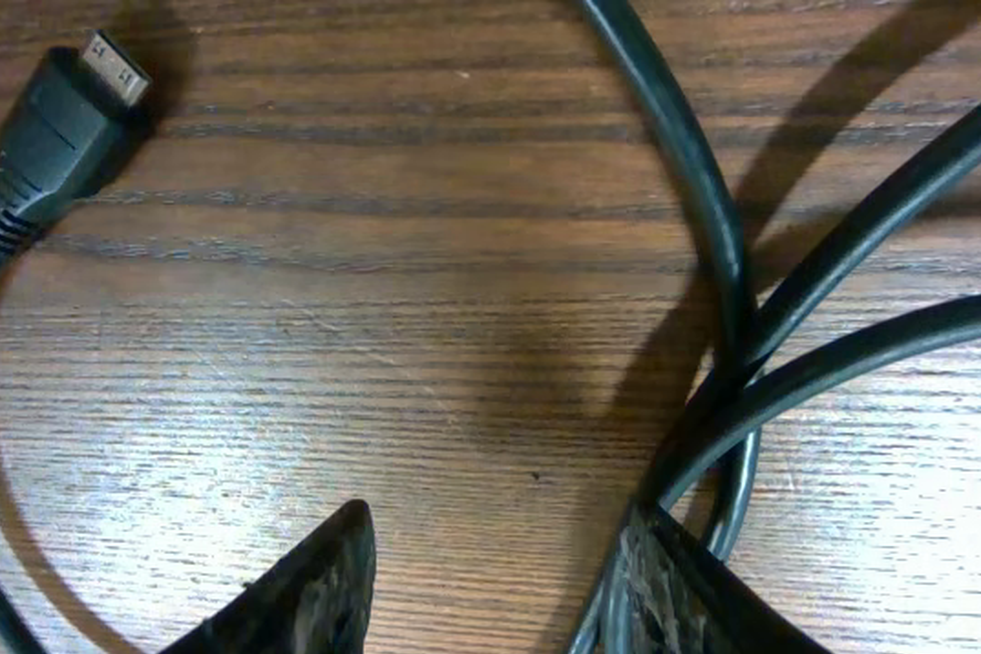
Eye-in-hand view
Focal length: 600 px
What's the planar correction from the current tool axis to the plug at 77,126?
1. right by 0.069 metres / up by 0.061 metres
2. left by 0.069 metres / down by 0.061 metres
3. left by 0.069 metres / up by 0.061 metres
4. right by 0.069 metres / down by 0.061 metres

3.

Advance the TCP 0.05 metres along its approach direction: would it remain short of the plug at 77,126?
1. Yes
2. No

2.

